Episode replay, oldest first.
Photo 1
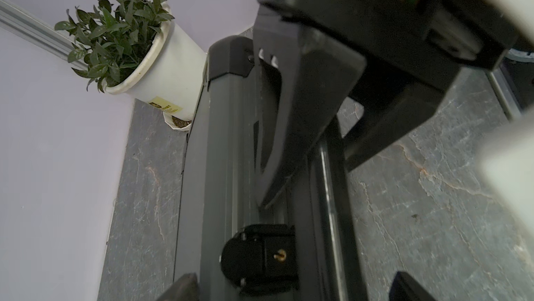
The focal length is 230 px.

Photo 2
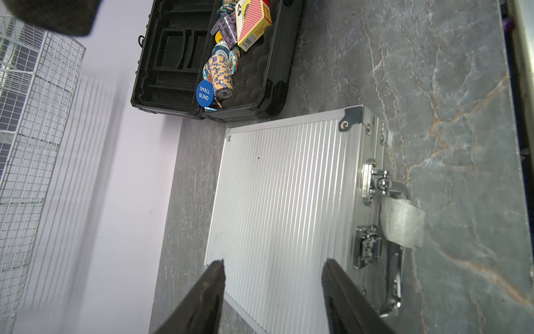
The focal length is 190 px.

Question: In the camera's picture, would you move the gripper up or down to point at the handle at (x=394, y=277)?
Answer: Down

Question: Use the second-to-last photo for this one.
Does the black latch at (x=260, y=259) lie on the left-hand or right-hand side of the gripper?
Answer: Left

